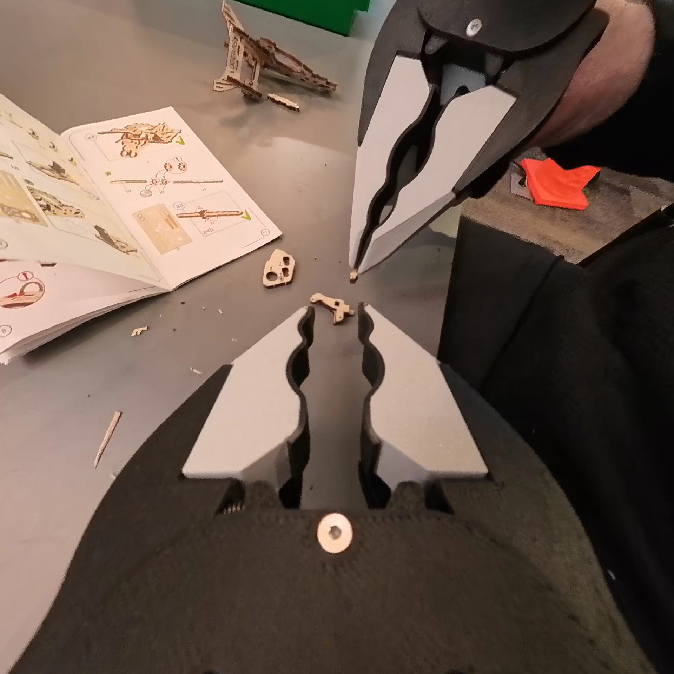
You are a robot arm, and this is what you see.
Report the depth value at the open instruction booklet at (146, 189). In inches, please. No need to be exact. It's about 8in away.
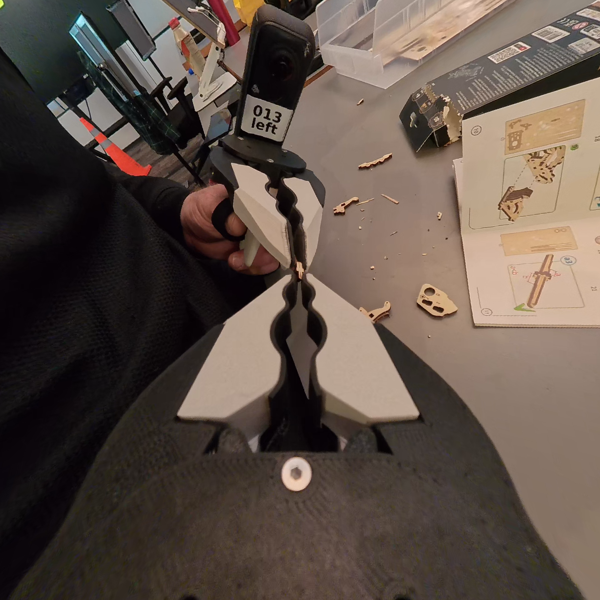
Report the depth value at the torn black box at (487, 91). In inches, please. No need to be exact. It's about 10in away.
